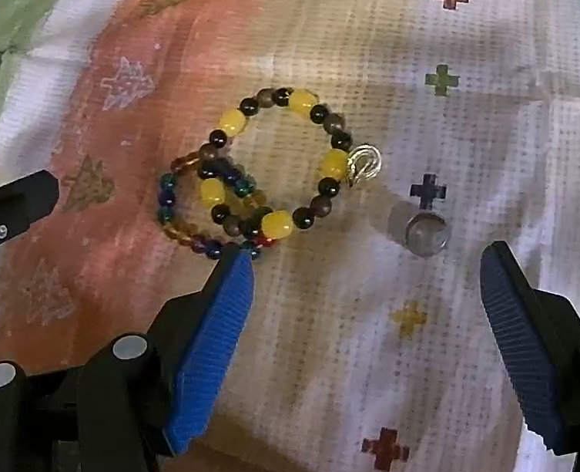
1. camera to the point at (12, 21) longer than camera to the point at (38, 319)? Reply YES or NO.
YES
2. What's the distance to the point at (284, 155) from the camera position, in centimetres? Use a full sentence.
The estimated depth of the point at (284, 155) from the camera is 22.9 centimetres.
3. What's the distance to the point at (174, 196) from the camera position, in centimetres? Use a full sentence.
The distance from the camera to the point at (174, 196) is 24.3 centimetres.
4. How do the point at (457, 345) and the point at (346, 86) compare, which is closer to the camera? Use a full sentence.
Weighing the point at (457, 345) against the point at (346, 86) for camera distance, the nearer is the point at (457, 345).
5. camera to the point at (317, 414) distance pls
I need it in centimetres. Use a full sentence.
The depth at the point at (317, 414) is 19.5 centimetres.
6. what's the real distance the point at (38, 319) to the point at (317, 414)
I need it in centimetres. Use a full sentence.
The point at (38, 319) and the point at (317, 414) are 16.1 centimetres apart.
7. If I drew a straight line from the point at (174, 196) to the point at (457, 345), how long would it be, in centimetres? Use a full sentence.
distance from the point at (174, 196) to the point at (457, 345) is roughly 15.5 centimetres
